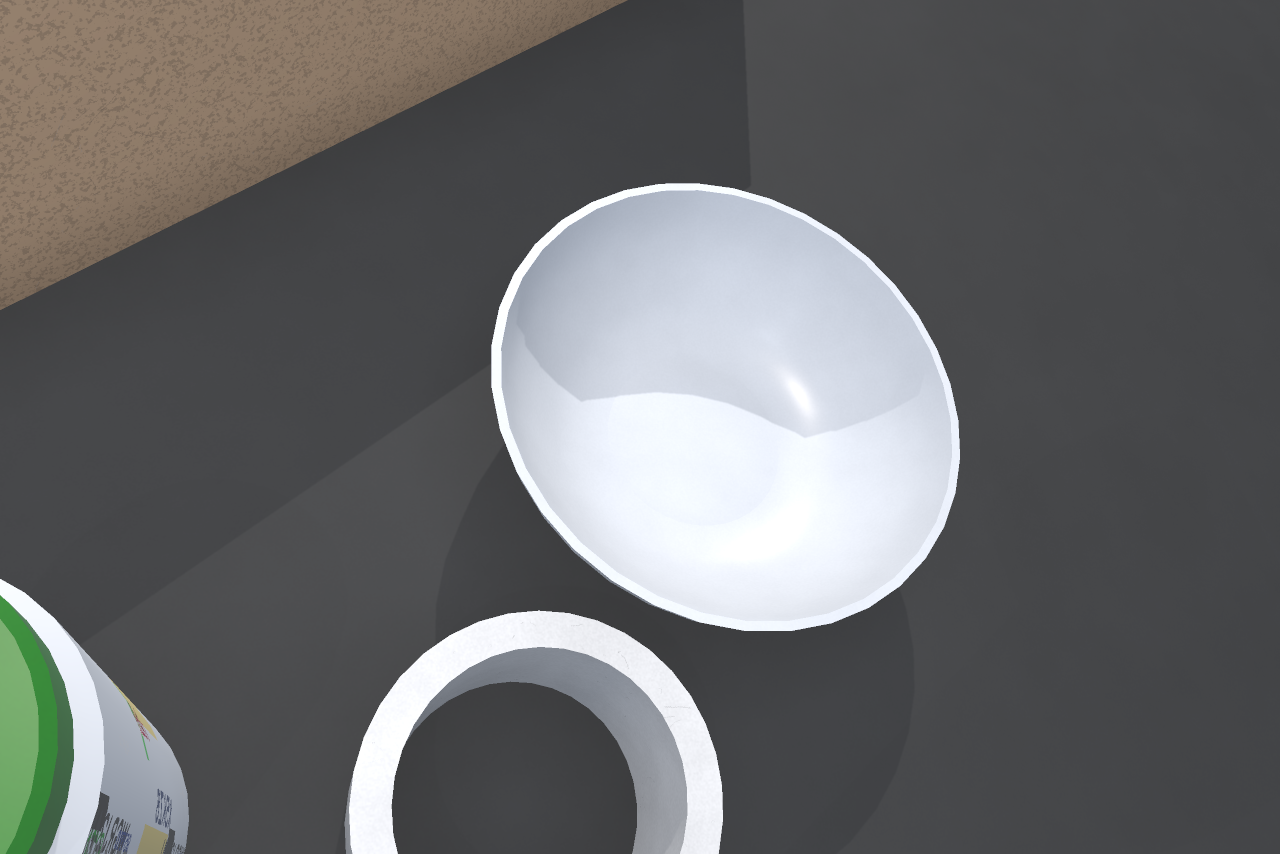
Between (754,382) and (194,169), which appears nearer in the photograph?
(194,169)

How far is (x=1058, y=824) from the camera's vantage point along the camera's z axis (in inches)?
13.45

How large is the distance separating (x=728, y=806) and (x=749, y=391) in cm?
14.8

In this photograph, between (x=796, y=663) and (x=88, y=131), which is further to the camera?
(x=796, y=663)

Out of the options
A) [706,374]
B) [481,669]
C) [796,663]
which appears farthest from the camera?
[706,374]

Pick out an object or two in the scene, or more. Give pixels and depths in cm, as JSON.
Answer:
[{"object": "bowl", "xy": [725, 407], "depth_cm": 37.0}]

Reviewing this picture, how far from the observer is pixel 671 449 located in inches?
14.02

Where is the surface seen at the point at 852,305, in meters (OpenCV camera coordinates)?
(0.079, -0.045, 0.369)

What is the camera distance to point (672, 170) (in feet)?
1.368

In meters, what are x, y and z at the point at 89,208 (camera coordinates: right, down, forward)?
(-0.170, -0.067, 0.307)

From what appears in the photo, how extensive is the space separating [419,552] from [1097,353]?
309 mm

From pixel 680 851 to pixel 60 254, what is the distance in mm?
260

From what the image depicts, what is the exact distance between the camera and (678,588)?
1.042ft

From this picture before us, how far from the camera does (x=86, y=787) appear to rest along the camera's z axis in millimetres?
157

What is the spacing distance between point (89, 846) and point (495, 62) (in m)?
0.335

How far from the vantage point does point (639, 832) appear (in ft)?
0.977

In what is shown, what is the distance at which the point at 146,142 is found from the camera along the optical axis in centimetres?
30.3

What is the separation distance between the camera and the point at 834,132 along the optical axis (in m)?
0.454
